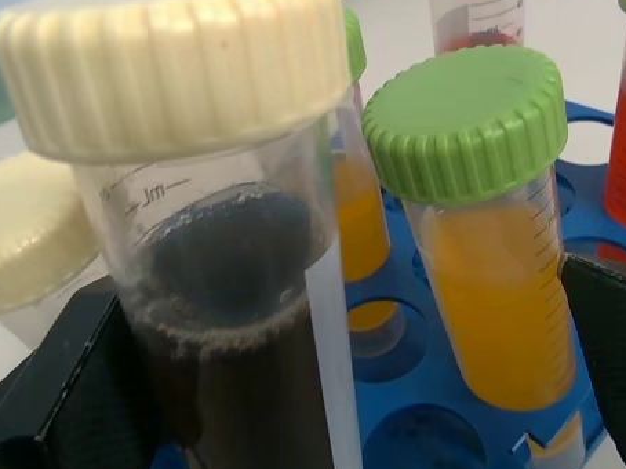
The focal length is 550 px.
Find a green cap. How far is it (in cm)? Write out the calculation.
Pixel: (463, 127)
Endpoints: (366, 143), (564, 110)
Size in the image = sqrt((564 - 366)^2 + (143 - 110)^2) = 201 px
True size: about 3.2 cm
Depth = focal length * true size / size in the image = 550 * 3.2 / 201 = 8.8 cm
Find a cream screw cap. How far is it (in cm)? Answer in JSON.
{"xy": [208, 61], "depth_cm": 4.6}
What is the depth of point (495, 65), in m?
0.10
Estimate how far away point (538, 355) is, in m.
0.11
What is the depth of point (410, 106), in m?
0.10
